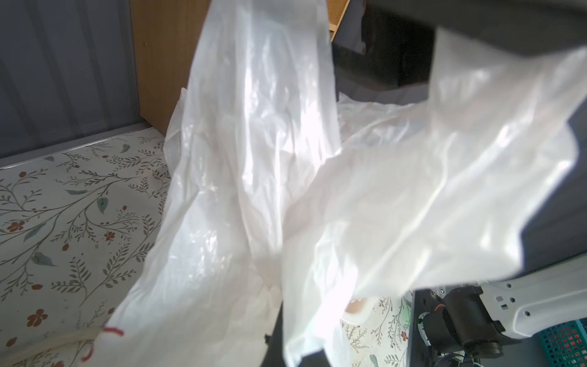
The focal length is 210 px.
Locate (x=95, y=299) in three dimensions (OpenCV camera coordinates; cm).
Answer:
(-26.2, 14.3, 27.1)

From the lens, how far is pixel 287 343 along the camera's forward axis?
0.063 meters

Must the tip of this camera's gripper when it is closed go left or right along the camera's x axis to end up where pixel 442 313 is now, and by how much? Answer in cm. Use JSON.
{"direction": "right", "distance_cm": 26.8}

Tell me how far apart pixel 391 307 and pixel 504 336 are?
169mm

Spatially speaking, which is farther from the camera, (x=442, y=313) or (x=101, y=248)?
(x=442, y=313)

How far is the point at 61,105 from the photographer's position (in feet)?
1.234

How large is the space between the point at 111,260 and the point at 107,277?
24 millimetres

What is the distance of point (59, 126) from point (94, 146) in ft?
0.205

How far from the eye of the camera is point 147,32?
375 mm

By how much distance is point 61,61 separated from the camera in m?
0.343

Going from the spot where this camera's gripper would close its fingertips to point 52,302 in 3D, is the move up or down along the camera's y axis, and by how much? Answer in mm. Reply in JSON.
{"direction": "down", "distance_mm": 87}

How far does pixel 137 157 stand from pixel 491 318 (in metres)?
0.676

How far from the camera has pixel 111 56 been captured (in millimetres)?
393

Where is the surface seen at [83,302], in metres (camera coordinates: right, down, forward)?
(-0.272, 0.143, 0.265)

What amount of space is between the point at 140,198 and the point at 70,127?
0.208 m

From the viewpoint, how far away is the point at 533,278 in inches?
11.18

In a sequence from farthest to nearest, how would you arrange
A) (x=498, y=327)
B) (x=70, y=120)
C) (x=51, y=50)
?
(x=70, y=120)
(x=51, y=50)
(x=498, y=327)

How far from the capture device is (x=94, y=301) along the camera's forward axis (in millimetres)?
270

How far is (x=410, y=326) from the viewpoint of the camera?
0.418 meters

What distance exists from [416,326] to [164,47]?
2.284 ft

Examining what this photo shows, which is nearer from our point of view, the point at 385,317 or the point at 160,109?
the point at 385,317

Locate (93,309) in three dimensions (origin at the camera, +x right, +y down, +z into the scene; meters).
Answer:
(-0.259, 0.152, 0.264)

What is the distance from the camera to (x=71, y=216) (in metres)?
0.320

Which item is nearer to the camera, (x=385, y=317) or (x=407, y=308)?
(x=385, y=317)

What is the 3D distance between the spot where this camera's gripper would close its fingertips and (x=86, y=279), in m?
0.345

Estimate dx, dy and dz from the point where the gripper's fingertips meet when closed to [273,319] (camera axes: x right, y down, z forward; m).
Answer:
(-0.011, 0.019, 0.019)

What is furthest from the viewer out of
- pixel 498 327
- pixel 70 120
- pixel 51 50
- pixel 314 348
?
pixel 70 120
